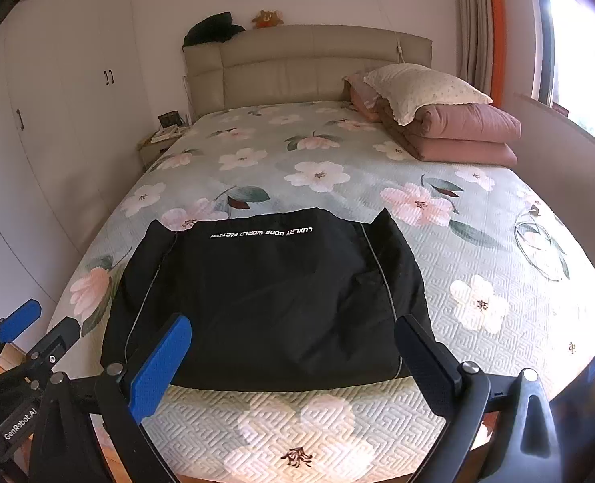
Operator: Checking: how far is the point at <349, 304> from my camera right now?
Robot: 0.324 meters.
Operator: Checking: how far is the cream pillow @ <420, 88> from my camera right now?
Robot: 0.778 meters.
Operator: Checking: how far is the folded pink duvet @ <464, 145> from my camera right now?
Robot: 0.774 meters.
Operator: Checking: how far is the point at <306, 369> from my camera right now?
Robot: 0.261 meters.
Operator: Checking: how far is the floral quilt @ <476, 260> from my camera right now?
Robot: 0.449 meters.
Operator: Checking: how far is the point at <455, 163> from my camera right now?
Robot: 0.817 meters.
